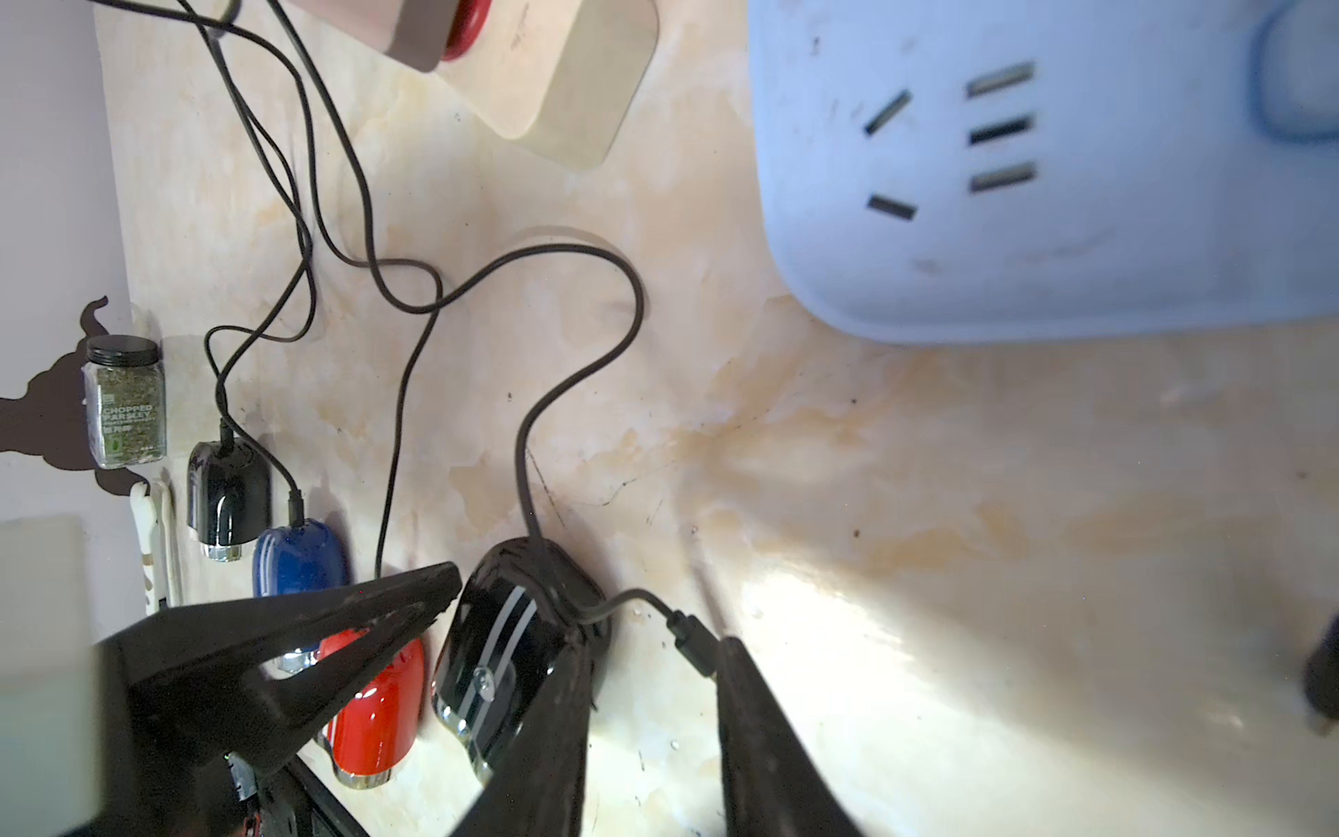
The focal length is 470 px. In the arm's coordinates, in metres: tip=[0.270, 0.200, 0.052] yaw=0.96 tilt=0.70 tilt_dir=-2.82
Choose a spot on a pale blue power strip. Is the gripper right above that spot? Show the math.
Pale blue power strip: pixel (1052, 217)
Where the gripper would land: (742, 589)
Offset right in the picture ≈ 0.059 m
Offset up in the picture ≈ 0.077 m
Picture right, in the arm's axes = (cos(yaw), sin(yaw)) = (cos(0.96), sin(0.96)) = (0.574, 0.819)
Picture up, in the arm's axes = (-sin(yaw), cos(yaw)) = (-0.819, 0.574)
Move = offset right × picture right + offset up × picture up = 0.059 × (0.574, 0.819) + 0.077 × (-0.819, 0.574) = (-0.029, 0.093) m
Target = tip + move = (0.270, 0.200) + (-0.029, 0.093) = (0.241, 0.293) m
Length of the move = √((-0.029)² + 0.093²) = 0.097 m
Lined up (within 0.02 m)? 0.097 ≥ 0.02, so no
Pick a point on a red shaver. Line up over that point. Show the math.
Red shaver: pixel (377, 710)
Where the gripper would land: (742, 589)
Offset right in the picture ≈ -0.161 m
Offset up in the picture ≈ -0.085 m
Picture right, in the arm's axes = (cos(yaw), sin(yaw)) = (cos(0.96), sin(0.96)) = (0.574, 0.819)
Picture up, in the arm's axes = (-sin(yaw), cos(yaw)) = (-0.819, 0.574)
Move = offset right × picture right + offset up × picture up = -0.161 × (0.574, 0.819) + (-0.085) × (-0.819, 0.574) = (-0.023, -0.181) m
Target = tip + move = (0.270, 0.200) + (-0.023, -0.181) = (0.247, 0.019) m
Length of the move = √((-0.023)² + (-0.181)²) = 0.182 m
Lined up to begin with (within 0.02 m)? 0.182 ≥ 0.02, so no
